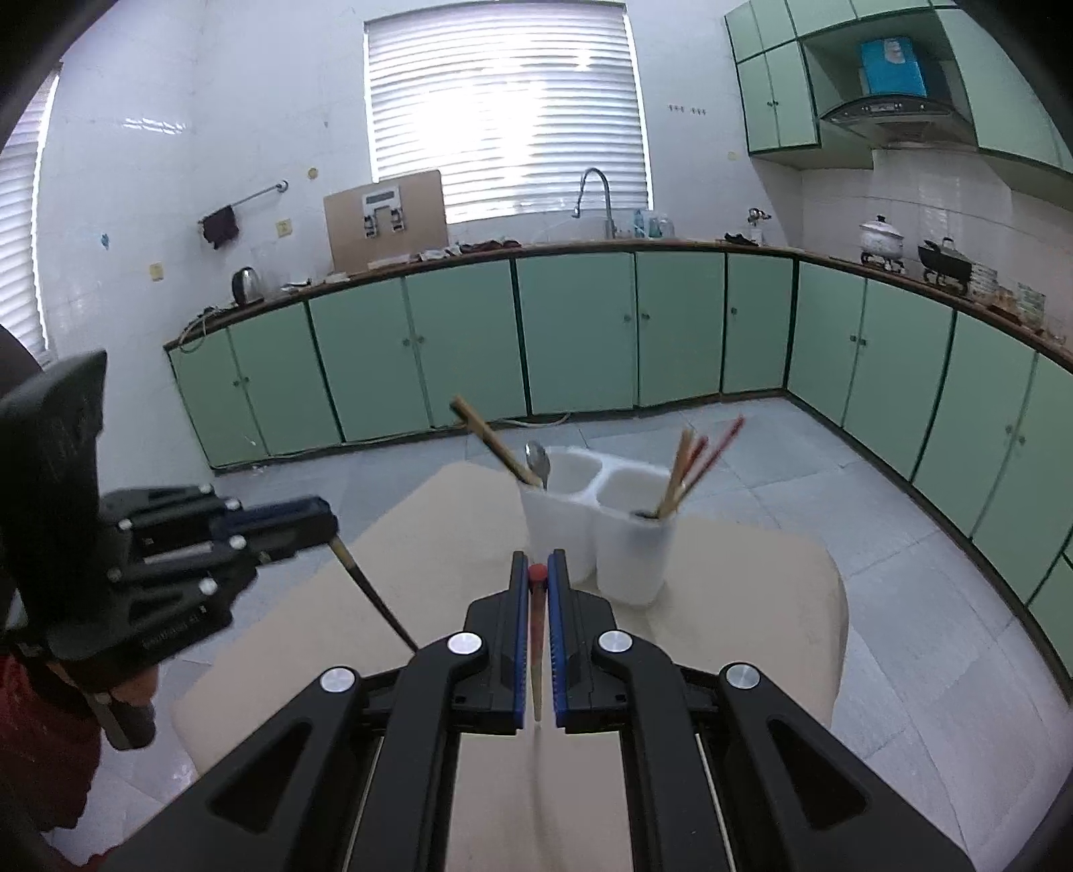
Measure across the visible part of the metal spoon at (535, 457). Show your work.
Physical size ≈ 4.2 cm
Edges: (528, 442), (547, 480)
Size in pixels = √((547 − 528)² + (480 − 442)²) = 42 px
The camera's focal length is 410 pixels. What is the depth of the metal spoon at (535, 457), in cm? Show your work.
Depth = focal length × physical size / size in pixels = 410 × 4.2 / 42 = 41.0 cm
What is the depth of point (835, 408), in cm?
152.0
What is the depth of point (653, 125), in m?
1.617
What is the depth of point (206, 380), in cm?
149.5
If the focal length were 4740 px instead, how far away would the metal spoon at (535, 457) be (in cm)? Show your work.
Depth = focal length × physical size / size in pixels = 4740 × 4.2 / 42 = 474.0 cm
